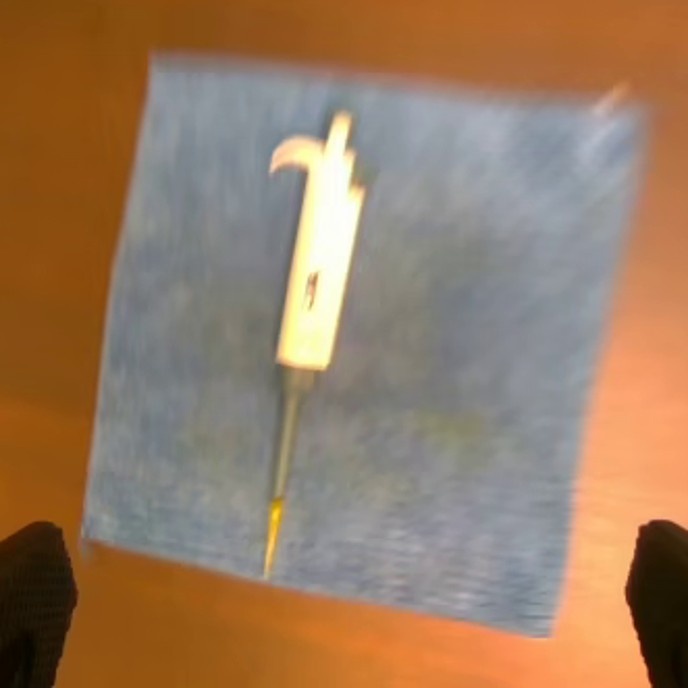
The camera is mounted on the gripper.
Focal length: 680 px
How far away does the pipette sit from the point where this was shot?
~37.5 centimetres
Teleop here, how wide is the cloth so I can set the jaws?
~28.3 centimetres
